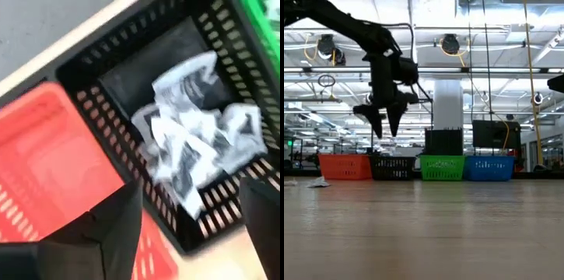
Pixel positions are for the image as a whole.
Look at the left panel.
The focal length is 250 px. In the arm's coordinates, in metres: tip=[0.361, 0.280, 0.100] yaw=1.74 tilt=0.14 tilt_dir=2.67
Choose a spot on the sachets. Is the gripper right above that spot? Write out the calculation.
Sachets: pixel (189, 144)
Spot straight below the gripper: (177, 158)
Gap right in the picture ~ 0.007 m
Gap up in the picture ~ 0.008 m
Picture right, in the arm's axes = (cos(yaw), sin(yaw)) = (cos(1.74), sin(1.74)) = (-0.168, 0.986)
Picture up, in the arm's axes = (-sin(yaw), cos(yaw)) = (-0.986, -0.168)
Move = gap right * picture right + gap up * picture up = 0.007 * (-0.168, 0.986) + 0.008 * (-0.986, -0.168) = (-0.009, 0.006) m
New position = tip + move = (0.361, 0.280) + (-0.009, 0.006) = (0.352, 0.286) m
Length of the move = sqrt((-0.009)**2 + 0.006**2) = 0.011 m
Lined up (within 0.02 m)? 0.011 < 0.02, so yes
